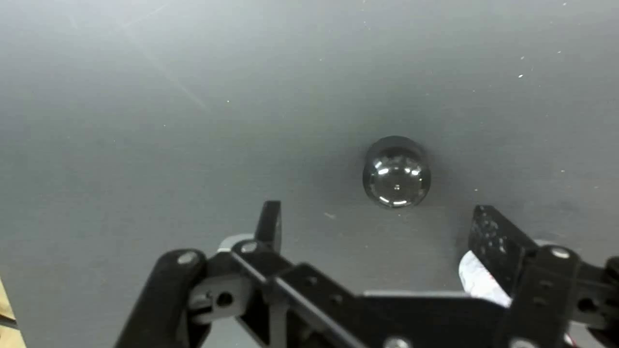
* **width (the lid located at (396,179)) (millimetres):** 51
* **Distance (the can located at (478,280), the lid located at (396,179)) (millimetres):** 114
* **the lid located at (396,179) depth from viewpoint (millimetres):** 265
